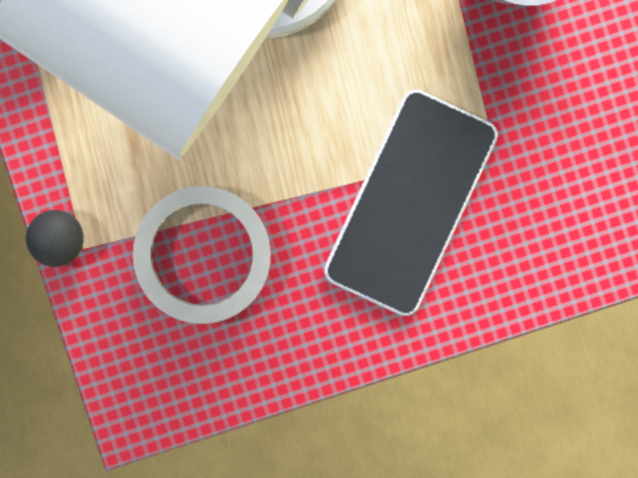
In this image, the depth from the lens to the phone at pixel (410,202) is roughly 4.0 feet.
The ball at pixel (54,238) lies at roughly 3.9 feet from the camera.
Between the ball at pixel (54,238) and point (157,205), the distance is 0.3 feet.
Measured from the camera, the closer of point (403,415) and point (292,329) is point (292,329).
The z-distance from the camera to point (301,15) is 3.9 feet.
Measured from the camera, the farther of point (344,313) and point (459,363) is point (459,363).
